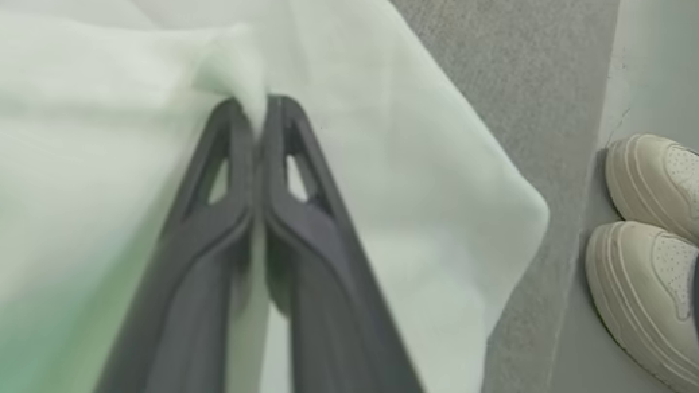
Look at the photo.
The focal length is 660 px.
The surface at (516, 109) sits 200 millimetres from the camera.
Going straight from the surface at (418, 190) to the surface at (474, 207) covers 16 millimetres.
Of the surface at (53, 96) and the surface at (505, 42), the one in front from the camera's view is the surface at (53, 96).
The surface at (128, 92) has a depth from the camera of 123 millimetres.
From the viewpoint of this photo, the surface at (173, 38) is 128 millimetres away.
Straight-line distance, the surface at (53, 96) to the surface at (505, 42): 138 millimetres.
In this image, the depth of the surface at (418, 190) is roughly 164 millimetres.
